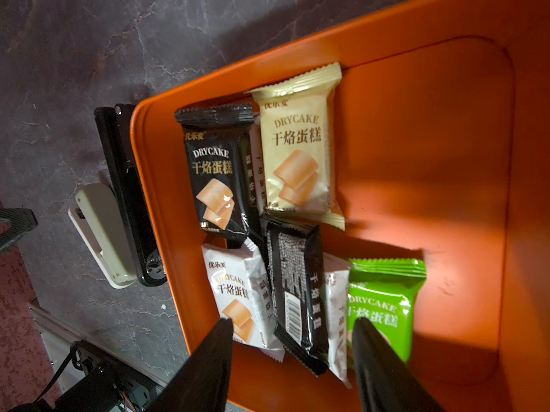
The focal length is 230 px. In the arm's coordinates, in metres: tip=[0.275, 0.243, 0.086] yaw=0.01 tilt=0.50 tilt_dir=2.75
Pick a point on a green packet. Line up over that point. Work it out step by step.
Green packet: at (386, 282)
Going straight down, the gripper lands at: (322, 281)
Offset right in the image ≈ 0.032 m
Offset up in the image ≈ -0.002 m
Image right, in the arm's axes = (cos(yaw), sin(yaw)) = (cos(0.01), sin(0.01)) = (1.000, 0.010)
Image up, in the arm's axes = (-sin(yaw), cos(yaw)) = (-0.010, 1.000)
Move = offset right × image right + offset up × image up = 0.032 × (1.000, 0.010) + (-0.002) × (-0.010, 1.000) = (0.032, -0.002) m
Target = tip + move = (0.275, 0.243) + (0.032, -0.002) = (0.307, 0.241) m
Length of the move = √(0.032² + (-0.002)²) = 0.032 m
Lined up before the move (within 0.02 m)? 0.032 ≥ 0.02, so no
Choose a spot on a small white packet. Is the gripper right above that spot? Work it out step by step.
Small white packet: at (336, 266)
Going straight down, the gripper lands at: (322, 281)
Offset right in the image ≈ 0.005 m
Offset up in the image ≈ 0.006 m
Image right, in the arm's axes = (cos(yaw), sin(yaw)) = (cos(0.01), sin(0.01)) = (1.000, 0.010)
Image up, in the arm's axes = (-sin(yaw), cos(yaw)) = (-0.010, 1.000)
Move = offset right × image right + offset up × image up = 0.005 × (1.000, 0.010) + 0.006 × (-0.010, 1.000) = (0.005, 0.006) m
Target = tip + move = (0.275, 0.243) + (0.005, 0.006) = (0.280, 0.249) m
Length of the move = √(0.005² + 0.006²) = 0.008 m
Lined up (within 0.02 m)? 0.008 < 0.02, so yes
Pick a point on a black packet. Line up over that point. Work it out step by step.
Black packet: at (292, 239)
Going straight down, the gripper lands at: (322, 281)
Offset right in the image ≈ -0.019 m
Offset up in the image ≈ 0.020 m
Image right, in the arm's axes = (cos(yaw), sin(yaw)) = (cos(0.01), sin(0.01)) = (1.000, 0.010)
Image up, in the arm's axes = (-sin(yaw), cos(yaw)) = (-0.010, 1.000)
Move = offset right × image right + offset up × image up = -0.019 × (1.000, 0.010) + 0.020 × (-0.010, 1.000) = (-0.019, 0.020) m
Target = tip + move = (0.275, 0.243) + (-0.019, 0.020) = (0.256, 0.263) m
Length of the move = √((-0.019)² + 0.020²) = 0.028 m
Lined up before the move (within 0.02 m)? 0.028 ≥ 0.02, so no
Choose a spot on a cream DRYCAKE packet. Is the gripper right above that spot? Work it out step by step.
Cream DRYCAKE packet: at (295, 102)
Going straight down, the gripper lands at: (322, 281)
Offset right in the image ≈ -0.026 m
Offset up in the image ≈ 0.089 m
Image right, in the arm's axes = (cos(yaw), sin(yaw)) = (cos(0.01), sin(0.01)) = (1.000, 0.010)
Image up, in the arm's axes = (-sin(yaw), cos(yaw)) = (-0.010, 1.000)
Move = offset right × image right + offset up × image up = -0.026 × (1.000, 0.010) + 0.089 × (-0.010, 1.000) = (-0.027, 0.089) m
Target = tip + move = (0.275, 0.243) + (-0.027, 0.089) = (0.248, 0.332) m
Length of the move = √((-0.027)² + 0.089²) = 0.093 m
Lined up (within 0.02 m)? 0.093 ≥ 0.02, so no
